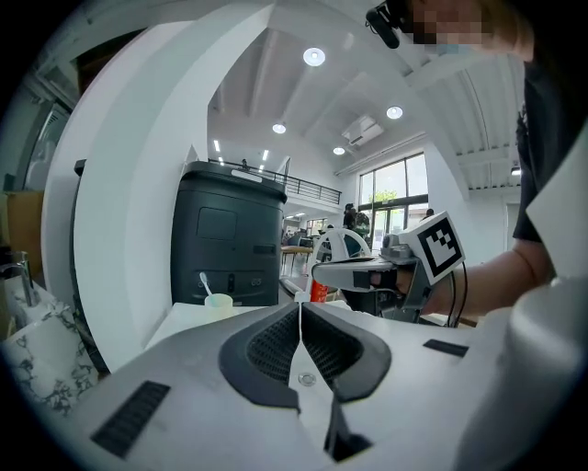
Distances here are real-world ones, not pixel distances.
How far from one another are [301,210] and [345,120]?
13.989 ft

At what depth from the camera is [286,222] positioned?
6.724 meters

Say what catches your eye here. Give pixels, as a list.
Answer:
- cup [218, 304]

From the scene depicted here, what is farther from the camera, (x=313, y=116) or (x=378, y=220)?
(x=378, y=220)

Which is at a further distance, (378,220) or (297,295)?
(378,220)

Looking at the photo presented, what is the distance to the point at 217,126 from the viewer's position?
4.143 meters

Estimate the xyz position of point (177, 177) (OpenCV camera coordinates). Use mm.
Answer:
(-408, -199, 372)

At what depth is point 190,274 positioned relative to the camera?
0.471m

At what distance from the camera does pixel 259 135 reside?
4816 mm

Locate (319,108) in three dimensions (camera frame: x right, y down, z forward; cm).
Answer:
(79.5, -438.7, 377.4)

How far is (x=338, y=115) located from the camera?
3.922 meters

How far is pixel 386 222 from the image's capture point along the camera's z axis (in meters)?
5.066

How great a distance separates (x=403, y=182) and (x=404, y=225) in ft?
5.393

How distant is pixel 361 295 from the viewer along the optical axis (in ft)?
0.615

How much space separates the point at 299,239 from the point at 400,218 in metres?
4.087

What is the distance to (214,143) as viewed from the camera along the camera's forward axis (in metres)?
4.535

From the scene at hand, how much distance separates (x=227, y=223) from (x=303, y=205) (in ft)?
19.503

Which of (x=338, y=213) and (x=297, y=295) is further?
(x=338, y=213)
